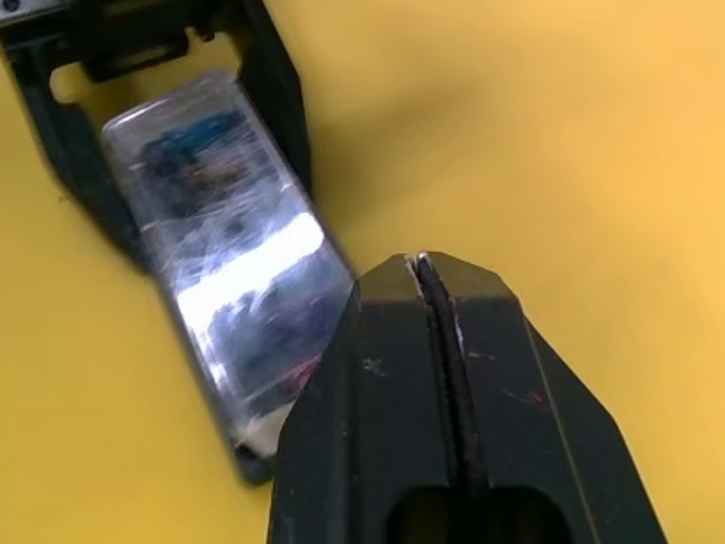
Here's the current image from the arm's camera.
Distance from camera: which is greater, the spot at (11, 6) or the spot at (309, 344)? The spot at (11, 6) is the farther one.
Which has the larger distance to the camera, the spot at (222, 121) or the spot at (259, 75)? The spot at (259, 75), by depth.
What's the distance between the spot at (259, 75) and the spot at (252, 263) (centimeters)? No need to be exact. The distance is about 7 cm.
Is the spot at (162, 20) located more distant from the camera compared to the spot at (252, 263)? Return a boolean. True
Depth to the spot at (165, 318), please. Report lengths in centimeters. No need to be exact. Estimated at 19 cm.
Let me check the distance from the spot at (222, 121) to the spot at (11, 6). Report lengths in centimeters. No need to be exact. Roughly 7 cm.
